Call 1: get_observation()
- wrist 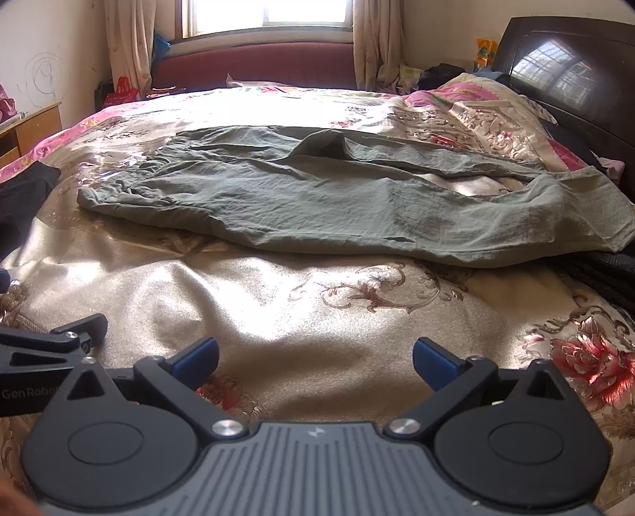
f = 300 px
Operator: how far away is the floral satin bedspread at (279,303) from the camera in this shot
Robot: 0.209 m
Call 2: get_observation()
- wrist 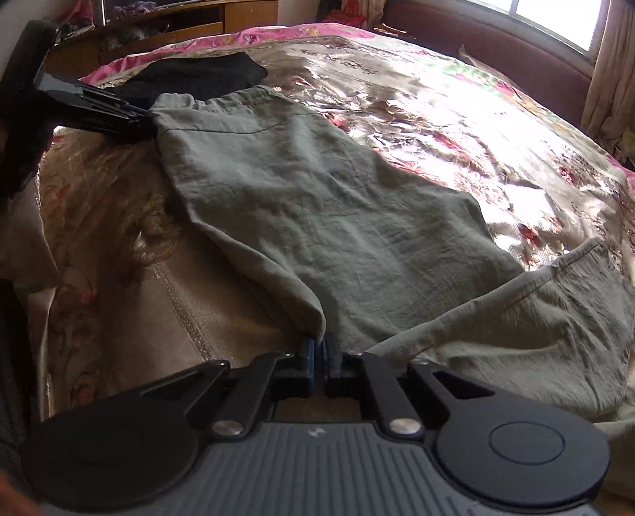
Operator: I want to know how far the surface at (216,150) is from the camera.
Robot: 0.235 m
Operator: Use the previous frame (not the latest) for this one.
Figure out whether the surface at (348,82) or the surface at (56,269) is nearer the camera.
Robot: the surface at (56,269)
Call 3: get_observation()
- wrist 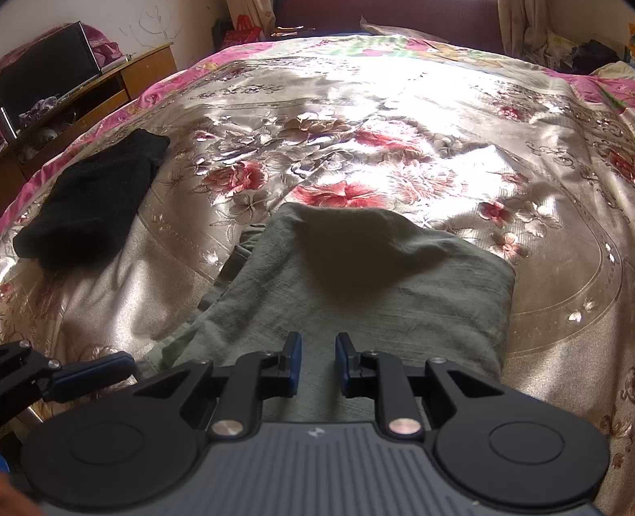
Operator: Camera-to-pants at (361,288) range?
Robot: 0.195 m
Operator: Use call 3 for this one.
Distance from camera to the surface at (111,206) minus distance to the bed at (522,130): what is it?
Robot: -0.094 m
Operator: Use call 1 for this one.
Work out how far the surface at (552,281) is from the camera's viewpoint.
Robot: 0.237 m
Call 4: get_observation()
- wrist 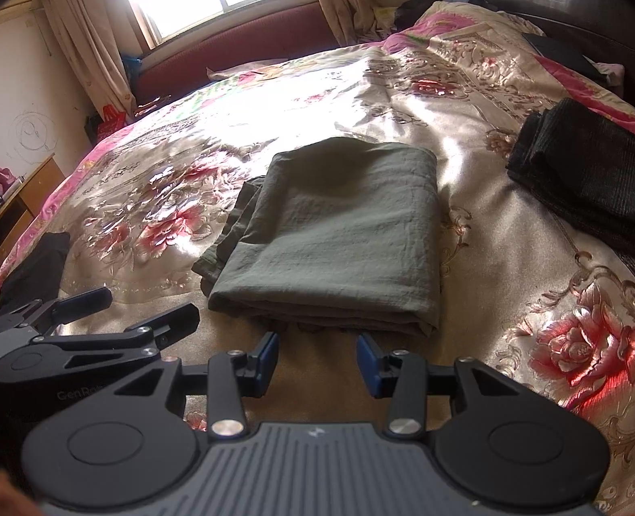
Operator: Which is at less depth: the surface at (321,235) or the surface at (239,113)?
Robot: the surface at (321,235)
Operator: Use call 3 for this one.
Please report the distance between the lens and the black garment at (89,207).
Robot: 0.291 m
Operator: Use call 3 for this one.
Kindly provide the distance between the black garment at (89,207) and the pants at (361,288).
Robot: 0.336 m
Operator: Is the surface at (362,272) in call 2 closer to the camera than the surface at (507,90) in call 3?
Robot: yep
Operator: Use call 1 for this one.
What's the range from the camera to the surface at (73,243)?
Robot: 0.244 m
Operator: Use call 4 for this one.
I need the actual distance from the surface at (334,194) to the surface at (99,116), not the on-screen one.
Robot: 2.825 m
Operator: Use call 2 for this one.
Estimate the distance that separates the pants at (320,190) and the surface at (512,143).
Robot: 0.462 m
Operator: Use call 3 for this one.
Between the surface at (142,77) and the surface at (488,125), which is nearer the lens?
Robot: the surface at (488,125)
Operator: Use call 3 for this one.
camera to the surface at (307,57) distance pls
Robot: 0.763 m
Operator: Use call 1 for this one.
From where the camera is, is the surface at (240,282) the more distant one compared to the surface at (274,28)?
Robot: nope
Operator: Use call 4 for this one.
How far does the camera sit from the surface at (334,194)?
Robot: 0.292 m
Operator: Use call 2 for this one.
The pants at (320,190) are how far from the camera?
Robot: 0.231 m
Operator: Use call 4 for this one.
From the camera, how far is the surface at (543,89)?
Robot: 0.382 m
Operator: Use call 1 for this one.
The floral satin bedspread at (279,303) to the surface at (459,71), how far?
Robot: 1.879 m
